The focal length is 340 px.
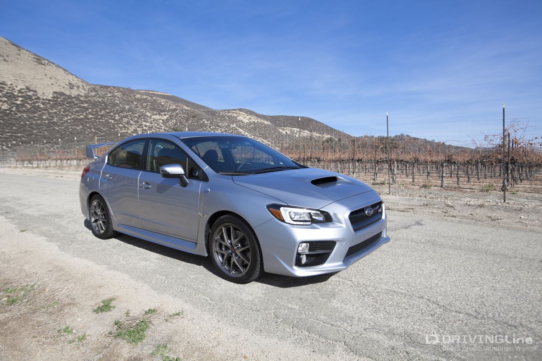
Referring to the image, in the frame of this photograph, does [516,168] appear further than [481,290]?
Yes

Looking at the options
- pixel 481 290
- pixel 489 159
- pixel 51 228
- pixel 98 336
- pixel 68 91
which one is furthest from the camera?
pixel 68 91

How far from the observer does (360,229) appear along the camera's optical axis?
131 inches

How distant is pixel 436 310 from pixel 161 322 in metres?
2.27

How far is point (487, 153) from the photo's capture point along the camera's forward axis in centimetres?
2111

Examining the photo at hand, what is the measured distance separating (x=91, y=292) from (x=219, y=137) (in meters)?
2.34

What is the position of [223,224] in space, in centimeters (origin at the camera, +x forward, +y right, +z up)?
(352, -49, -46)

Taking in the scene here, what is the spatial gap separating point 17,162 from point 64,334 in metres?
45.4

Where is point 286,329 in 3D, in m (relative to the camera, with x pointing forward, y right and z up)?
(2.64, 0.12, -1.15)

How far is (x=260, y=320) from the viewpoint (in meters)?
2.78

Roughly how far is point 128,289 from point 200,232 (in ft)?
2.96

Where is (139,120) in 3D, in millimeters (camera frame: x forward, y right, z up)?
(66562, -25673, 11798)

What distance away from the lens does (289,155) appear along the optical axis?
88.0 feet

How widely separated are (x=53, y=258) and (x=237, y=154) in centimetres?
275

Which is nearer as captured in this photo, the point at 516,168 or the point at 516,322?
the point at 516,322

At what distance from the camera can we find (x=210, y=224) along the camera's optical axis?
12.2ft

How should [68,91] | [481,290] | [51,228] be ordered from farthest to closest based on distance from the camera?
[68,91] → [51,228] → [481,290]

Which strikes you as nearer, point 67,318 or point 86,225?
point 67,318

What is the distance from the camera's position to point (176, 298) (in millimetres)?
3203

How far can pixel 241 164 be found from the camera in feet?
13.8

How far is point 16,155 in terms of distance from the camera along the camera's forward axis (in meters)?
39.2

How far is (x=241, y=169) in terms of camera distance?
401 centimetres

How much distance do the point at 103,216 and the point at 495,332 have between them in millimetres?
5075
